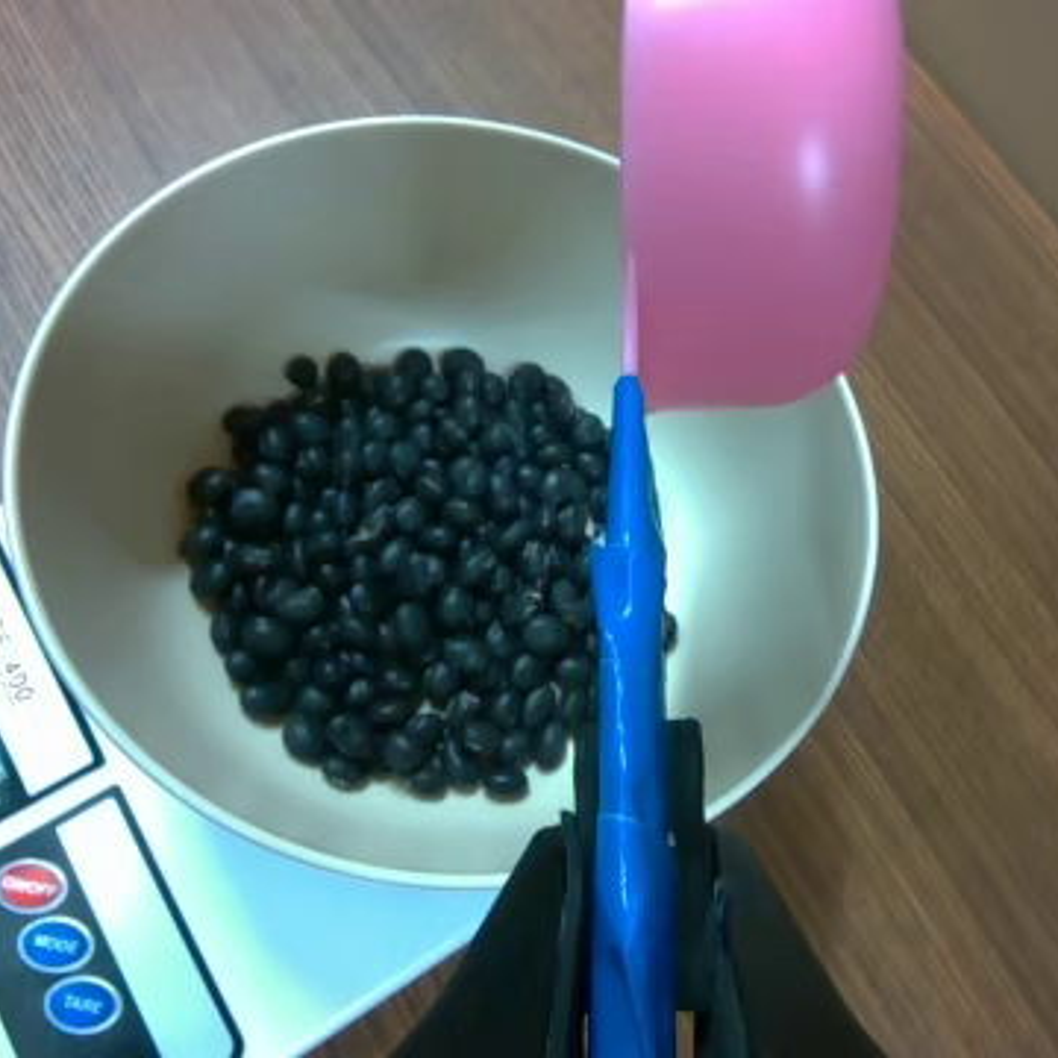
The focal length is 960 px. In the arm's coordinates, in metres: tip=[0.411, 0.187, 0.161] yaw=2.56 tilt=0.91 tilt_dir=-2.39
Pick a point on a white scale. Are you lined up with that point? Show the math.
White scale: at (57, 921)
Going straight down, the gripper lands at: (643, 877)
Gap right in the picture: about -0.087 m
Gap up in the picture: about 0.000 m
Picture right, in the arm's axes = (cos(yaw), sin(yaw)) = (cos(2.56), sin(2.56)) = (-0.836, 0.549)
Picture up, in the arm's axes = (-sin(yaw), cos(yaw)) = (-0.549, -0.836)
Move = gap right * picture right + gap up * picture up = -0.087 * (-0.836, 0.549) + 0.000 * (-0.549, -0.836) = (0.073, -0.048) m
Goal = tip + move = (0.411, 0.187) + (0.073, -0.048) = (0.484, 0.139) m
Length of the move = sqrt(0.073^2 + (-0.048)^2) = 0.087 m
Lined up (within 0.02 m)? 0.087 >= 0.02, so no
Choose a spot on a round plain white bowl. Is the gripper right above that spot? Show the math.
Round plain white bowl: at (371, 236)
Going straight down, the gripper lands at: (643, 877)
Gap right in the picture: about -0.042 m
Gap up in the picture: about 0.153 m
Picture right, in the arm's axes = (cos(yaw), sin(yaw)) = (cos(2.56), sin(2.56)) = (-0.836, 0.549)
Picture up, in the arm's axes = (-sin(yaw), cos(yaw)) = (-0.549, -0.836)
Move = gap right * picture right + gap up * picture up = -0.042 * (-0.836, 0.549) + 0.153 * (-0.549, -0.836) = (-0.049, -0.151) m
Goal = tip + move = (0.411, 0.187) + (-0.049, -0.151) = (0.362, 0.036) m
Length of the move = sqrt((-0.049)^2 + (-0.151)^2) = 0.159 m
Lined up (within 0.02 m)? 0.159 >= 0.02, so no
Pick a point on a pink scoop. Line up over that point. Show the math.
Pink scoop: at (762, 77)
Going straight down, the gripper lands at: (643, 877)
Gap right in the picture: about 0.006 m
Gap up in the picture: about 0.087 m
Picture right, in the arm's axes = (cos(yaw), sin(yaw)) = (cos(2.56), sin(2.56)) = (-0.836, 0.549)
Picture up, in the arm's axes = (-sin(yaw), cos(yaw)) = (-0.549, -0.836)
Move = gap right * picture right + gap up * picture up = 0.006 * (-0.836, 0.549) + 0.087 * (-0.549, -0.836) = (-0.053, -0.069) m
Goal = tip + move = (0.411, 0.187) + (-0.053, -0.069) = (0.358, 0.118) m
Length of the move = sqrt((-0.053)^2 + (-0.069)^2) = 0.087 m
Lined up before the move (within 0.02 m)? 0.087 >= 0.02, so no
